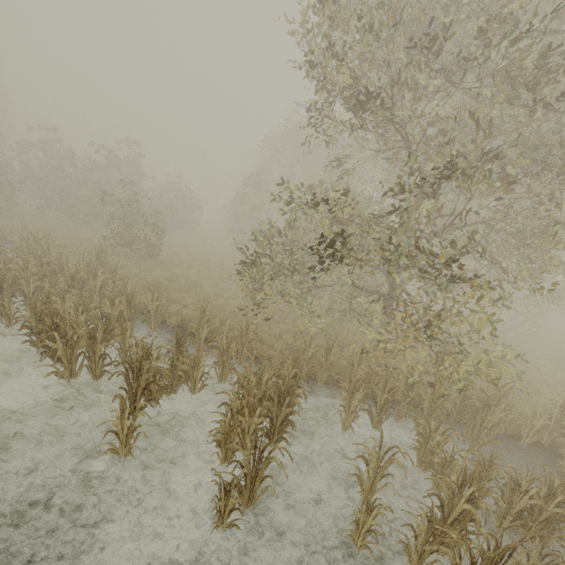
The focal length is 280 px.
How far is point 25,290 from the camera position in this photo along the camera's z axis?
948 cm

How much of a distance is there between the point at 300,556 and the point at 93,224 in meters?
27.3

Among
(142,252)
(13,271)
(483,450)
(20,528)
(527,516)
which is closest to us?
(20,528)

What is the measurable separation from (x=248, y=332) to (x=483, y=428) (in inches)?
258

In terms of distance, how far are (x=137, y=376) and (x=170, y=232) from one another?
2450cm

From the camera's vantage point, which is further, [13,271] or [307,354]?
[13,271]

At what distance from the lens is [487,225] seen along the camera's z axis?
8211 millimetres

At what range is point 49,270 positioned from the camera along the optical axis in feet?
34.7

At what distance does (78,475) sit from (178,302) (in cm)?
719

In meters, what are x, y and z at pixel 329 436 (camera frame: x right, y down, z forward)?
(1.18, 3.85, 7.06)

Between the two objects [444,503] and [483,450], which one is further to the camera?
[483,450]

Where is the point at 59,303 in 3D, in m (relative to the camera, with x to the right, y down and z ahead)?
(-6.66, 0.62, 8.45)

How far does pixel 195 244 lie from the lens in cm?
2467

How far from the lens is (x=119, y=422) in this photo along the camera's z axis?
5.18 m

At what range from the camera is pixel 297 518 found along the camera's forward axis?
5.07 metres

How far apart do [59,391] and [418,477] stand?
8759 millimetres

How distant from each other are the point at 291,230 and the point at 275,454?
19.5ft

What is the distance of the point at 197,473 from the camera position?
18.2ft

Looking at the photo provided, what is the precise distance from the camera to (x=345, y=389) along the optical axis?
26.9 feet

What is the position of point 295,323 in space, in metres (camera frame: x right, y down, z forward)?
(0.59, 1.89, 13.01)

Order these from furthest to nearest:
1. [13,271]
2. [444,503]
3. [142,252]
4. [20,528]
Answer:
[142,252], [13,271], [444,503], [20,528]

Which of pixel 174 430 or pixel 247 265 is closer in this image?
pixel 174 430

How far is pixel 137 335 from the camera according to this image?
962 centimetres
